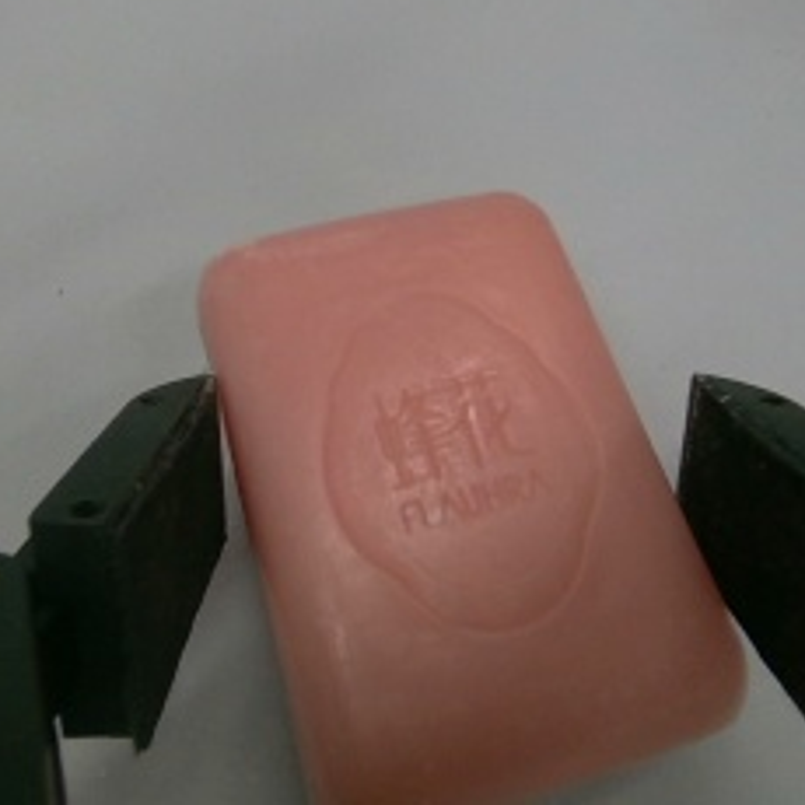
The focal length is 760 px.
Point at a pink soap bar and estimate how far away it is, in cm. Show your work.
Position in the image: (502, 628)
Edge pixels: (257, 549), (653, 456)
Span in the image = √((653 - 257)² + (549 - 456)²) = 407 px
Real span ≈ 4.9 cm
Depth = focal length · real span / span in the image = 760 · 4.9 / 407 = 9.1 cm
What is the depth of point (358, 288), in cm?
10.0
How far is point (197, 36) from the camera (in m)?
0.155
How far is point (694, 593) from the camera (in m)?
0.076
